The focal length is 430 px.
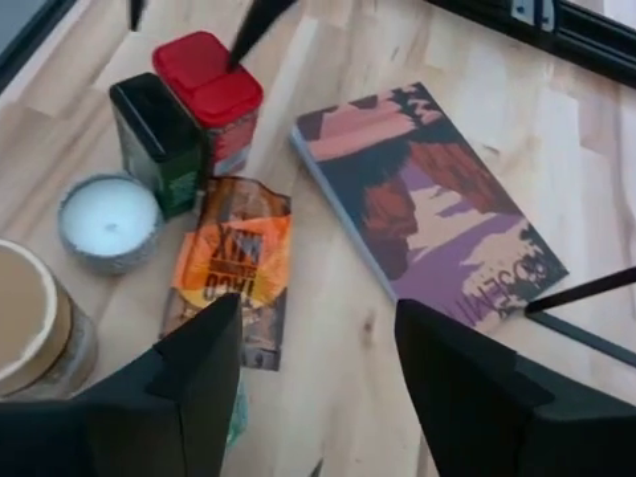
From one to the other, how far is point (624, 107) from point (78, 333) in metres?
0.581

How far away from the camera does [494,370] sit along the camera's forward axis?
71 millimetres

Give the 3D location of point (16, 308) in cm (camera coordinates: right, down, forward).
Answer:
(-11.4, 2.6, 15.2)

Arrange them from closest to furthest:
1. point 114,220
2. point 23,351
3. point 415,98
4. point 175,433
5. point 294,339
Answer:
point 175,433
point 23,351
point 114,220
point 294,339
point 415,98

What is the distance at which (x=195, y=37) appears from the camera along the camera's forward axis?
0.867ft

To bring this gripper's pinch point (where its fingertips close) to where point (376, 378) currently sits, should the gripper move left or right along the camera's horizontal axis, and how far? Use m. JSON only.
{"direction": "right", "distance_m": 0.039}

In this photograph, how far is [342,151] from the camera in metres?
0.351

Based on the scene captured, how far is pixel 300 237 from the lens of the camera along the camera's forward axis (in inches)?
12.67

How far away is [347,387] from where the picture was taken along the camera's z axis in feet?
0.943

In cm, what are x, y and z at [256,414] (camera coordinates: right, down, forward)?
(-3.9, 10.9, 26.3)

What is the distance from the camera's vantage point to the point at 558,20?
1.692 feet

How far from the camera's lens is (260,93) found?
264 mm

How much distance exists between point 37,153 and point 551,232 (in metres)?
0.423

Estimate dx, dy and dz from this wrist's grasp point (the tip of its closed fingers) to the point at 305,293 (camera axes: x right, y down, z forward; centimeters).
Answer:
(-1.1, 2.0, 19.6)

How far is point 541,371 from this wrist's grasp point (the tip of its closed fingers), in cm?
5.2

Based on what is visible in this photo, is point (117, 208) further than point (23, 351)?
Yes

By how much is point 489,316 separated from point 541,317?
0.173 feet

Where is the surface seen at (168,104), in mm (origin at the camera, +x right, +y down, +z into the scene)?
(-86, -78, 241)

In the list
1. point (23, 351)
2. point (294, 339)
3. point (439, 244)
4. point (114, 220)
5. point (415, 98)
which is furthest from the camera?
point (415, 98)

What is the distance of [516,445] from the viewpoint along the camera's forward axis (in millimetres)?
64

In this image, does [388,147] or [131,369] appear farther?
[388,147]

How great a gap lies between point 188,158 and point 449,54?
33.5 cm

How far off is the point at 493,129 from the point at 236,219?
0.281 m

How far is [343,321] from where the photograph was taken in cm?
30.5

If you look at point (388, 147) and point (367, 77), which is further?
point (367, 77)

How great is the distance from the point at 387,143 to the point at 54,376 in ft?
0.974

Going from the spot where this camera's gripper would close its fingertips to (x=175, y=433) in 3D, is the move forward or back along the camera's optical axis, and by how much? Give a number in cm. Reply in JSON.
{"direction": "back", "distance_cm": 5.3}
